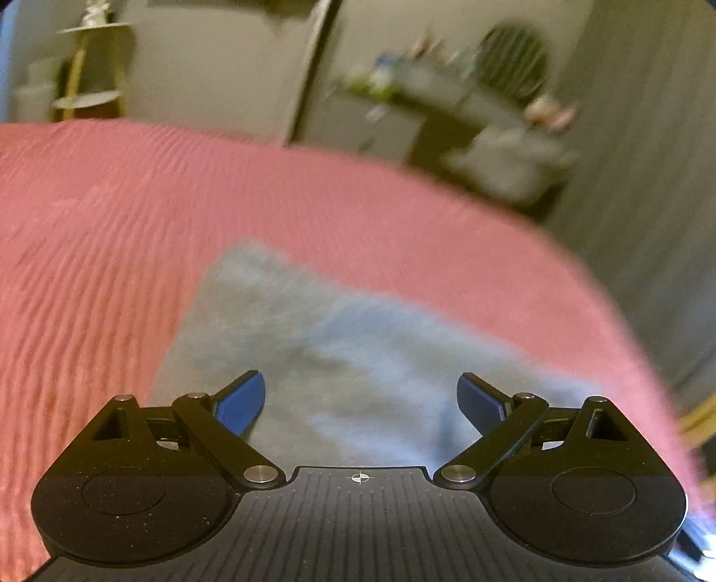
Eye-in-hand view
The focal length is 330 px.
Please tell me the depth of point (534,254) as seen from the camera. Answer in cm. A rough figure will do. 49 cm.
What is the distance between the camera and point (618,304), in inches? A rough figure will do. 39 in.
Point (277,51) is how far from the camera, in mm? 1306 mm.
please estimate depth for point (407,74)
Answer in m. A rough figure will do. 1.22 m.
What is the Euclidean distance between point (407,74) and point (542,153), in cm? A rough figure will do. 66 cm.
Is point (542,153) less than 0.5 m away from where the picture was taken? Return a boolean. False
